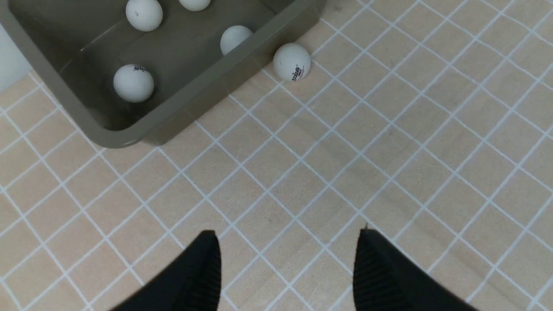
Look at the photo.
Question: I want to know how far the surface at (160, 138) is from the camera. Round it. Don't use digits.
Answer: Thirty-nine centimetres

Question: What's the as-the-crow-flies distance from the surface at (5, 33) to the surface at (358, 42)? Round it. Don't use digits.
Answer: Thirty-eight centimetres

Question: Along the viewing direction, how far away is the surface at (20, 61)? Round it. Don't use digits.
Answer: Forty-five centimetres

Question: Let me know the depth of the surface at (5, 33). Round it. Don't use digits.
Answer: Forty-one centimetres

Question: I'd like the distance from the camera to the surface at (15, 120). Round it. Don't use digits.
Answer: Forty-four centimetres

